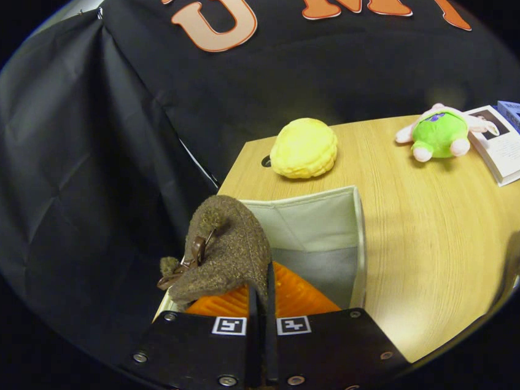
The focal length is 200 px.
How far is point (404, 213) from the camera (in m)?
0.294
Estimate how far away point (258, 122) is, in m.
0.756
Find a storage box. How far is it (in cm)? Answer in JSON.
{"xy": [313, 223], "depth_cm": 23.3}
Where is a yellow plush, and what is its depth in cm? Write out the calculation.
Pixel: (304, 145)
Edges: (272, 148), (337, 148)
Apparent size = 337 - 272 = 65 px
Physical size: about 14.6 cm
Distance from the camera = focal length * physical size / apparent size = 200 * 14.6 / 65 = 44.9 cm
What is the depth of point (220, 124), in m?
0.821
